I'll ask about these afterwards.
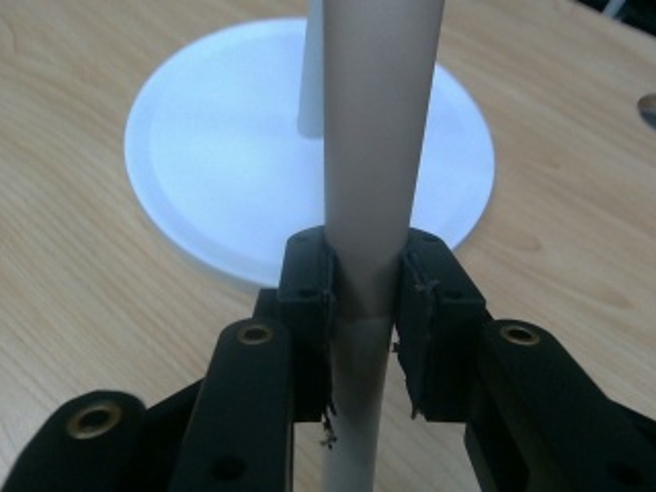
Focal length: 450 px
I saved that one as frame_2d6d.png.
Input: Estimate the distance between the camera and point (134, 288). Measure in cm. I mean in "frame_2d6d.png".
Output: Relative to the camera, point (134, 288) sits at a depth of 20.7 cm.
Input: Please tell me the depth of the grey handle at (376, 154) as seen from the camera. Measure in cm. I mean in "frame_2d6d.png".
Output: Looking through the camera, the grey handle at (376, 154) is about 7.4 cm away.
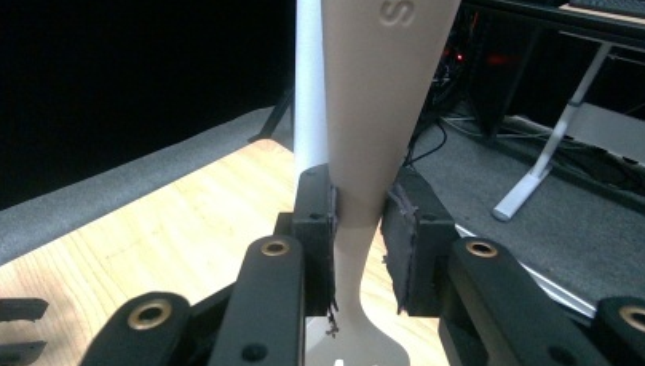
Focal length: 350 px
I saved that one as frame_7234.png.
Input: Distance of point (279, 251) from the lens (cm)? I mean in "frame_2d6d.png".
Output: The camera's distance to point (279, 251) comes out to 21.4 cm.
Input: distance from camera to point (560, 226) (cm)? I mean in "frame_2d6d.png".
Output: Point (560, 226) appears at a camera distance of 25.0 cm.
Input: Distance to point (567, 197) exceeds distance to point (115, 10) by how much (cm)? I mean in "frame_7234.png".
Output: Point (567, 197) is farther from the camera than point (115, 10) by 35.9 cm.
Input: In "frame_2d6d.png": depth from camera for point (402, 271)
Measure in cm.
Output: Along the camera's viewing axis, point (402, 271) is 9.1 cm out.
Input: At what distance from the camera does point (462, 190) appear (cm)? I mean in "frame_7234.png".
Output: Point (462, 190) appears at a camera distance of 148.4 cm.
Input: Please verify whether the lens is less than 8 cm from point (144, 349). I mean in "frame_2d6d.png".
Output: no
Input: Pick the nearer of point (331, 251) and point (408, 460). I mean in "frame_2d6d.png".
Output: Between point (331, 251) and point (408, 460), the one that comes first in depth is point (331, 251).
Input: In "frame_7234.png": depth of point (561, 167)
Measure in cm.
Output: Point (561, 167) lies at roughly 162.8 cm from the camera.
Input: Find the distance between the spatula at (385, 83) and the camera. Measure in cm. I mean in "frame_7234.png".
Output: The spatula at (385, 83) is at a depth of 6.7 cm.
